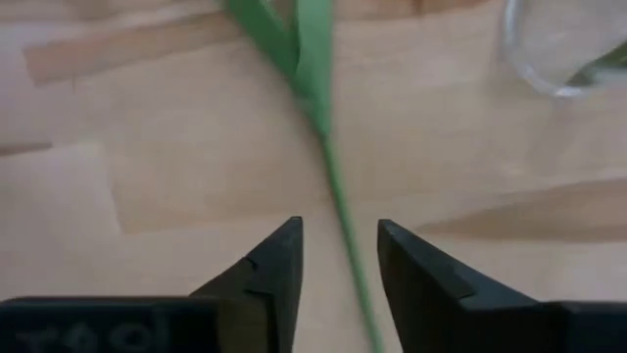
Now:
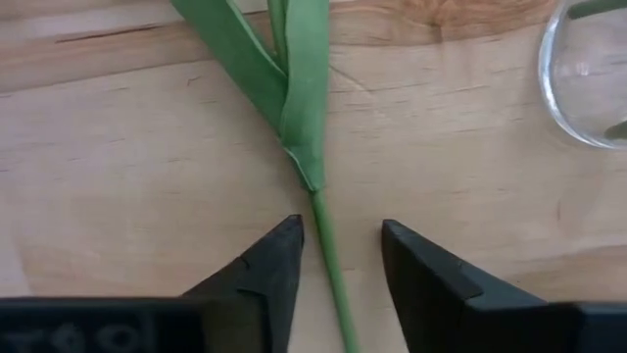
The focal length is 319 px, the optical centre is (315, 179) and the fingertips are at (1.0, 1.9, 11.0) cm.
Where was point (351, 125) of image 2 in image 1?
[352, 82]
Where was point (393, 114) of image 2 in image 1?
[384, 72]
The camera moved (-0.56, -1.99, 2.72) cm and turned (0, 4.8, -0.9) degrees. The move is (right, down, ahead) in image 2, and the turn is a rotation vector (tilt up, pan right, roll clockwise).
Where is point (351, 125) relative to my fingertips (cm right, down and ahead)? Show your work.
Match in image 1: (352, 82)
Lens distortion: small
Without the rotation = (352, 82) rotated by (0, -4.8, 0.9) degrees = (327, 83)
Disparity in y = 83 - 125 = -42 px
Pixels from centre = 83 - 179 = -96 px
Depth = (focal length * move down - pixels from centre * move ahead) / disparity = (319 * (-1.99) - (-96) * 2.72) / (-42) = (-634.81 - (-261.12)) / (-42) = -373.69 / (-42) = 8.9 cm
Right of the camera = (x - centre x) * depth / focal length = (351 - 315) * 8.9 / 319 = 1.0 cm
Down from the camera = (y - centre y) * depth / focal length = (125 - 179) * 8.9 / 319 = -1.5 cm
Offset = (right, down, depth) - fingertips = (1.0, -1.5, 8.9) - (1.0, 1.9, 11.0) = (0.0, -3.4, -2.1) cm
Between the fingers? no
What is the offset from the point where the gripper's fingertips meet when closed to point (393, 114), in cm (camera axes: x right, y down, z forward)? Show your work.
Match in image 1: (384, 72)
Lens distortion: small
Without the rotation = (384, 72) rotated by (0, -4.8, 0.9) degrees = (358, 74)
Disparity in y = 74 - 114 = -40 px
Pixels from centre = 74 - 179 = -105 px
Depth = (focal length * move down - pixels from centre * move ahead) / disparity = (319 * (-1.99) - (-105) * 2.72) / (-40) = (-634.81 - (-285.6)) / (-40) = -349.21 / (-40) = 8.7 cm
Right of the camera = (x - centre x) * depth / focal length = (393 - 315) * 8.7 / 319 = 2.1 cm
Down from the camera = (y - centre y) * depth / focal length = (114 - 179) * 8.7 / 319 = -1.8 cm
Offset = (right, down, depth) - fingertips = (2.1, -1.8, 8.7) - (1.0, 1.9, 11.0) = (1.1, -3.7, -2.3) cm
Between the fingers? no
